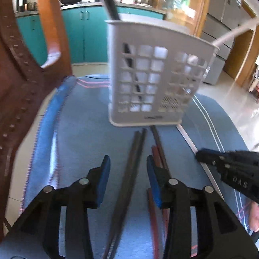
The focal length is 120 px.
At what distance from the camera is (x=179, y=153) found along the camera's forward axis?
0.176m

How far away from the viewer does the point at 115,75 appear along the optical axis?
130 mm

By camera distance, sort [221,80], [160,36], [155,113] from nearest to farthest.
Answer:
[160,36], [155,113], [221,80]

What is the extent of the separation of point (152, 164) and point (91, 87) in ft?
0.688

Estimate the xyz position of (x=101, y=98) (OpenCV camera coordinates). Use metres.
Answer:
(-0.054, -0.061, 0.230)

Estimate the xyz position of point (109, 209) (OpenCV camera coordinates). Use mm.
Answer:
(-22, 91, 117)

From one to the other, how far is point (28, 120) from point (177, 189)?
0.507 ft

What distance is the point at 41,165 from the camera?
0.127m

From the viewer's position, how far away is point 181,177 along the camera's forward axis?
0.151 m

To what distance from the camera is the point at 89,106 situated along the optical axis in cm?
20.8

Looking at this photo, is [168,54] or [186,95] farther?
[186,95]

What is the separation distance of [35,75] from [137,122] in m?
0.168

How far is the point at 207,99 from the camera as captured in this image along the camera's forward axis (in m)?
0.275

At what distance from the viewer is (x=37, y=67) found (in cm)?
10.6

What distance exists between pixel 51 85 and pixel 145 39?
14.1cm

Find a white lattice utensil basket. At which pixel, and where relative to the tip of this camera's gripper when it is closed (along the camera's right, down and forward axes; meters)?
(153, 84), offset (0.031, -0.091, 0.013)

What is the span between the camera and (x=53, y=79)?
150mm

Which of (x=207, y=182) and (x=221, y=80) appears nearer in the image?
(x=207, y=182)
